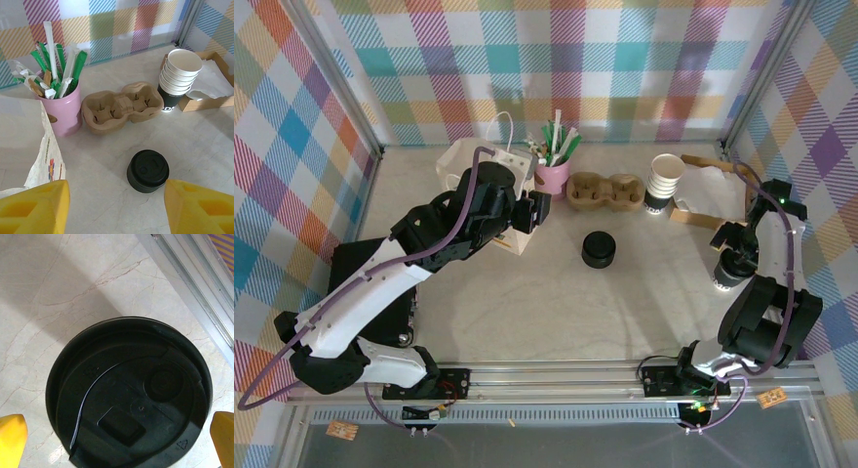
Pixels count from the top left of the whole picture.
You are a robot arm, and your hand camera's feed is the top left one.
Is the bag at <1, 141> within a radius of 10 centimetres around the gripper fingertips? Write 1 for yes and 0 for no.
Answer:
0
